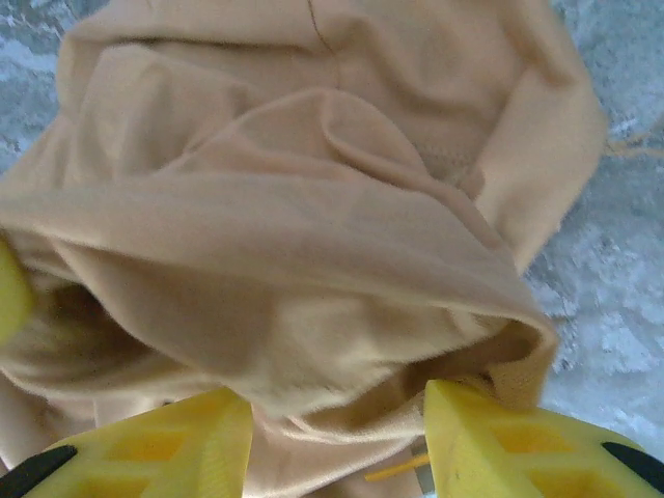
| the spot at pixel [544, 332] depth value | 6.8 cm |
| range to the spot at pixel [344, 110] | 13.9 cm |
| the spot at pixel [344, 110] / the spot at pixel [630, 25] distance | 9.4 cm |
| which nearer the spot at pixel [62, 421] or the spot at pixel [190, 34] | the spot at pixel [190, 34] |
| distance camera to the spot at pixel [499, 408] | 7.3 cm |
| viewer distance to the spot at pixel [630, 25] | 12.8 cm |
